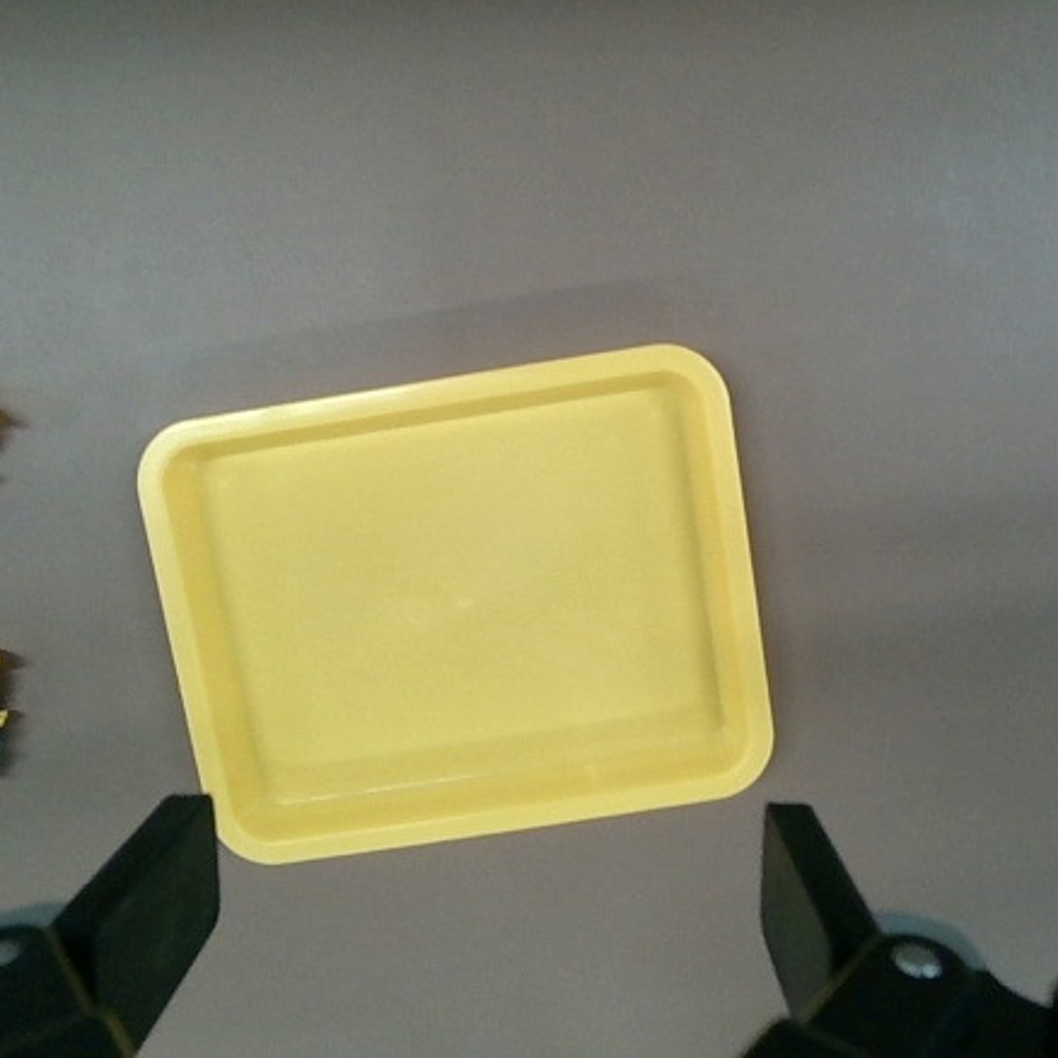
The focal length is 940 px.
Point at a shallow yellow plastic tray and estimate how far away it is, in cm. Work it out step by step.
Pixel: (462, 612)
Endpoints: (175, 653), (750, 561)
Size in pixels = √((750 − 175)² + (653 − 561)²) = 582 px
Physical size ≈ 33.2 cm
Depth = focal length × physical size ÷ size in pixels = 940 × 33.2 ÷ 582 = 53.6 cm
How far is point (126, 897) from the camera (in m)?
0.12
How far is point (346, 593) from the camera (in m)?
0.56
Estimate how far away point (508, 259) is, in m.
0.54
